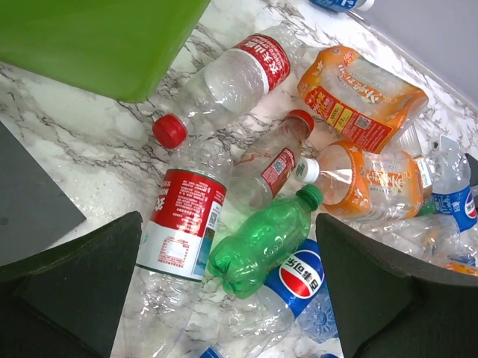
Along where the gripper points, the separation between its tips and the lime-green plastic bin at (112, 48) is 0.134 m.
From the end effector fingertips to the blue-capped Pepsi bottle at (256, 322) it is 0.191 m.
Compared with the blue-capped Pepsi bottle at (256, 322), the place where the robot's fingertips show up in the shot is higher.
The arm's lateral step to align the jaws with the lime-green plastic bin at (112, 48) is 0.089 m to the left.
